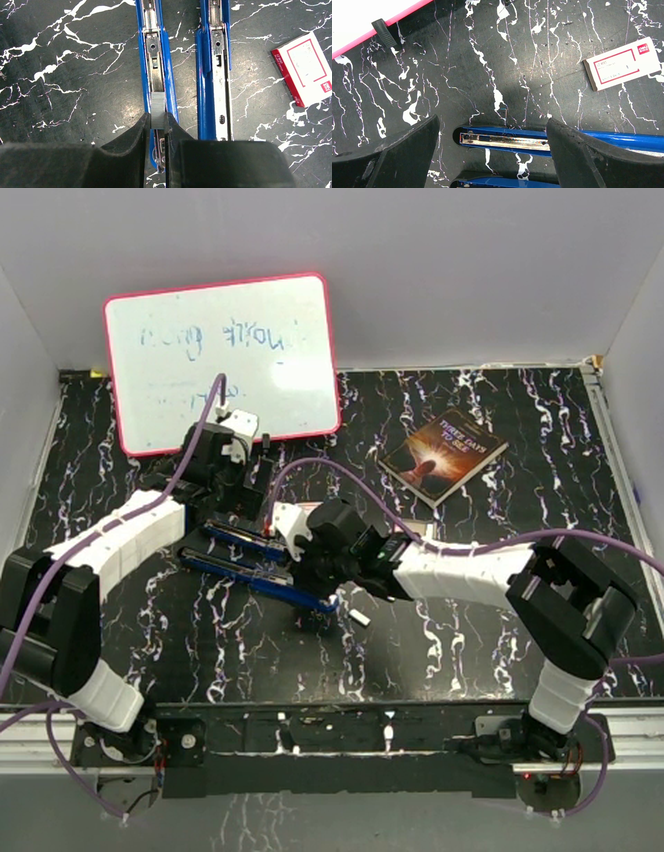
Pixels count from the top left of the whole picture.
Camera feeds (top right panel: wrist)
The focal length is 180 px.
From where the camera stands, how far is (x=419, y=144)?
0.362 feet

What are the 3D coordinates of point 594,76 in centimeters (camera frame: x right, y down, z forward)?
(10.9, -1.9, 20.6)

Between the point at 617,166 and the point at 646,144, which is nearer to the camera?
the point at 617,166

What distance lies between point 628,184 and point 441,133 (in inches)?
8.94

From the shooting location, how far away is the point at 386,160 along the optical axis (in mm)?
77

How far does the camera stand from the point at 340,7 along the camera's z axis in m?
0.19

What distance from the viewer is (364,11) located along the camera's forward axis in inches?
7.71

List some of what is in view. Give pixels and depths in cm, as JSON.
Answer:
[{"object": "stapler", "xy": [504, 140], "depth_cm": 21.0}]

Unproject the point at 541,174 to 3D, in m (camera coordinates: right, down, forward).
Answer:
(0.057, 0.104, 0.232)

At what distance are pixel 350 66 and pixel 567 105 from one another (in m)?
0.31

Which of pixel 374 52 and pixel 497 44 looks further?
pixel 374 52

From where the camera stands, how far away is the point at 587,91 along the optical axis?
0.22 m

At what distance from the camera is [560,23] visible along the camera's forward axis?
22.0 centimetres

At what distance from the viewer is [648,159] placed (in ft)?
0.20

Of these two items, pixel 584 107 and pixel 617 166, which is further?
pixel 584 107

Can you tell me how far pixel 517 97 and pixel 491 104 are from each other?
0.117 feet

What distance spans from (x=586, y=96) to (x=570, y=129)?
12.9 centimetres

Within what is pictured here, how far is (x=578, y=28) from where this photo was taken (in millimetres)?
217
